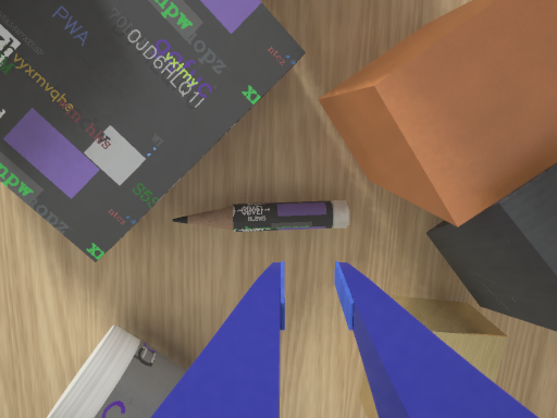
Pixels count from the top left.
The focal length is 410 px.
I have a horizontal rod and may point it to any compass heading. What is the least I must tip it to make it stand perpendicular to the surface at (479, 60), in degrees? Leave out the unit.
90
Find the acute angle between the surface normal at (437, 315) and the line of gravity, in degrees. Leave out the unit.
90
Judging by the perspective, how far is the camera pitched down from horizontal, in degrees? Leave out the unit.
77
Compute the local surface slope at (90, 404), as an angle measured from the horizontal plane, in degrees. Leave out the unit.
20
